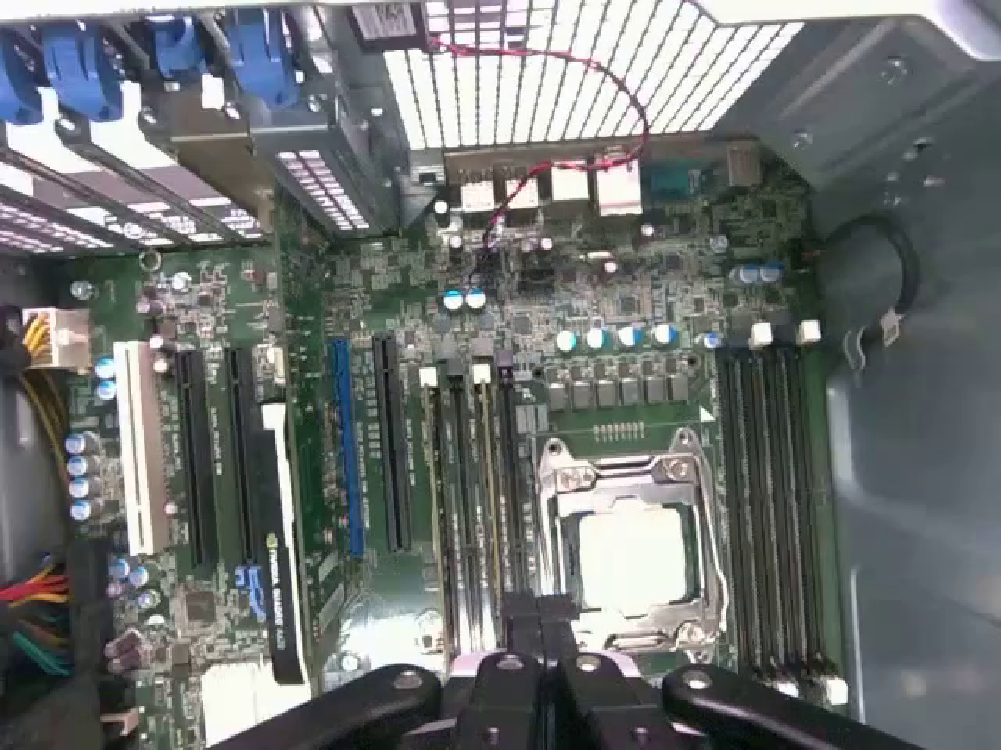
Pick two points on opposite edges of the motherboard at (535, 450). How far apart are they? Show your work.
True size ≈ 31.6 cm
Edges: (73, 481), (825, 432)
Size in pixels = √((825 - 73)² + (481 - 432)²) = 754 px
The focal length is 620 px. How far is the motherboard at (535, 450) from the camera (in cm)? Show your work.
Distance = focal length × true size / size in pixels = 620 × 31.6 / 754 = 26.0 cm
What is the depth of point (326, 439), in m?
0.228
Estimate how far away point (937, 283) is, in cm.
20.2
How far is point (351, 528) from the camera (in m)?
0.250
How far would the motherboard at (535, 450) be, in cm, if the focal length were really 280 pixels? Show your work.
Distance = focal length × true size / size in pixels = 280 × 31.6 / 754 = 11.7 cm
